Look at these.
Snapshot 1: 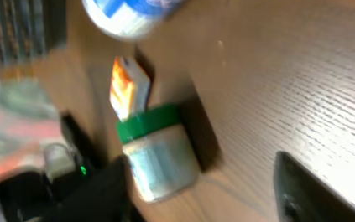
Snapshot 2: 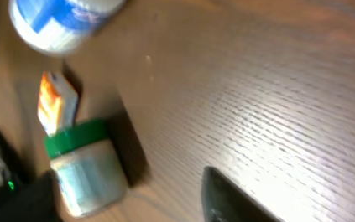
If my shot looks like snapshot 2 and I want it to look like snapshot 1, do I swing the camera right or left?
Left
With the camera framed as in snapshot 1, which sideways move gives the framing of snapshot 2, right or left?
Right
